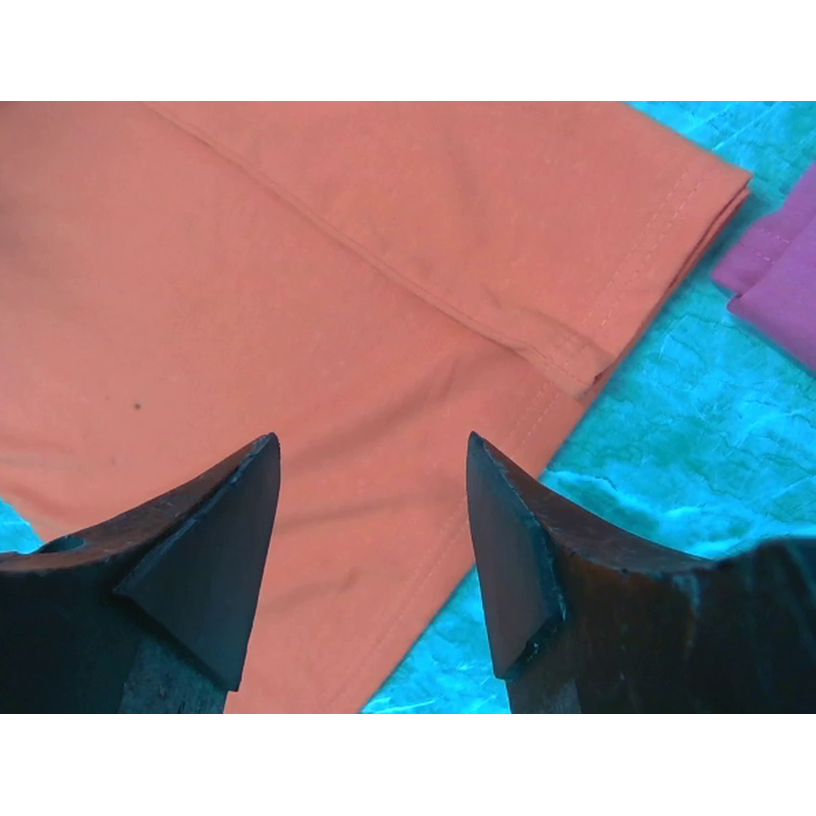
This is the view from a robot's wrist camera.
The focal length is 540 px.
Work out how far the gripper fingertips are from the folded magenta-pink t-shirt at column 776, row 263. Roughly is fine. 14 centimeters
